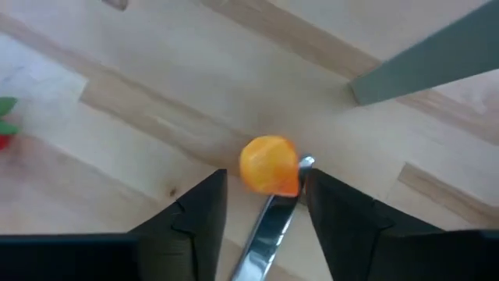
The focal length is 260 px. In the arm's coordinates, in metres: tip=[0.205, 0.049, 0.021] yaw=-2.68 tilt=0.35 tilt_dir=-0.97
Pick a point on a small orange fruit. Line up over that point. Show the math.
Small orange fruit: pixel (267, 162)
Spot straight below the gripper: (271, 178)
Offset right in the image ≈ -0.002 m
Offset up in the image ≈ 0.008 m
Image right, in the arm's axes = (cos(yaw), sin(yaw)) = (cos(-2.68), sin(-2.68)) = (-0.895, -0.445)
Image up, in the arm's axes = (-sin(yaw), cos(yaw)) = (0.445, -0.895)
Move = offset right · image right + offset up · image up = -0.002 · (-0.895, -0.445) + 0.008 · (0.445, -0.895) = (0.005, -0.006) m
Target = tip + move = (0.205, 0.049) + (0.005, -0.006) = (0.210, 0.043) m
Length of the move = √(0.005² + (-0.006)²) = 0.008 m
Already lined up (within 0.02 m)? 0.008 < 0.02, so yes
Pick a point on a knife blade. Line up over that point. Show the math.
Knife blade: pixel (271, 222)
Spot straight below the gripper: (271, 178)
Offset right in the image ≈ 0.001 m
Offset up in the image ≈ -0.029 m
Image right, in the arm's axes = (cos(yaw), sin(yaw)) = (cos(-2.68), sin(-2.68)) = (-0.895, -0.445)
Image up, in the arm's axes = (-sin(yaw), cos(yaw)) = (0.445, -0.895)
Move = offset right · image right + offset up · image up = 0.001 · (-0.895, -0.445) + (-0.029) · (0.445, -0.895) = (-0.014, 0.026) m
Target = tip + move = (0.205, 0.049) + (-0.014, 0.026) = (0.191, 0.075) m
Length of the move = √((-0.014)² + 0.026²) = 0.030 m
Already lined up (within 0.02 m)? 0.030 ≥ 0.02, so no
